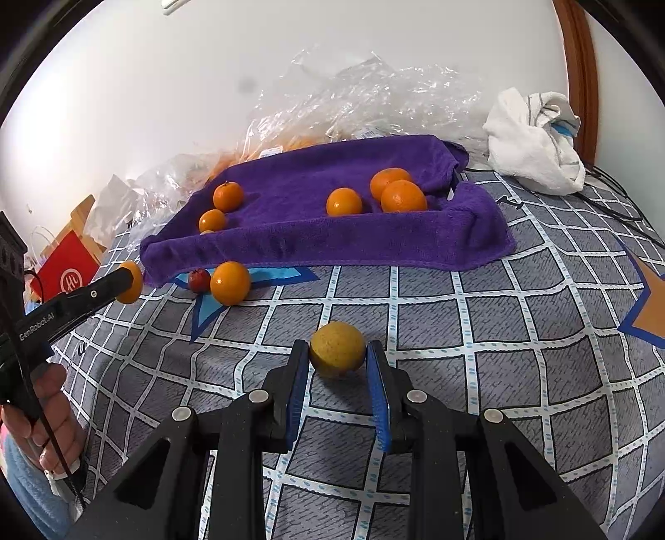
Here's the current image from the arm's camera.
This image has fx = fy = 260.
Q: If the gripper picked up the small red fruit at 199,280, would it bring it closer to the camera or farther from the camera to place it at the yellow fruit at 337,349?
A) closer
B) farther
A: A
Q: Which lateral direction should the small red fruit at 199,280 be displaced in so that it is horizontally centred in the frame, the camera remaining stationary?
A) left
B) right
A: B
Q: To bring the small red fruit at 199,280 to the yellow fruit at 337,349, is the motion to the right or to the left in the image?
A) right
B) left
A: A
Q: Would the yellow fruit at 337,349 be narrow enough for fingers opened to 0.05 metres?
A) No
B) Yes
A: B
